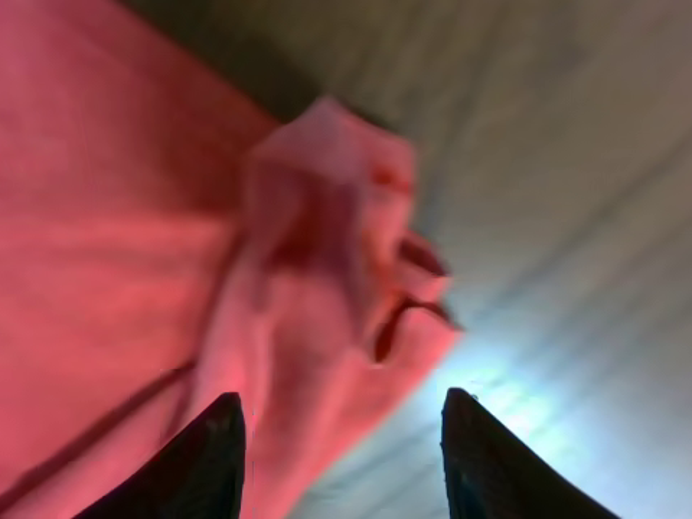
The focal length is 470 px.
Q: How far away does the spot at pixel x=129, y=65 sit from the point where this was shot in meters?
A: roughly 0.150 metres
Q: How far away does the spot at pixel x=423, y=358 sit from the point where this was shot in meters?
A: roughly 0.173 metres
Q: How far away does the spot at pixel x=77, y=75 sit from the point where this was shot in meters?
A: roughly 0.150 metres
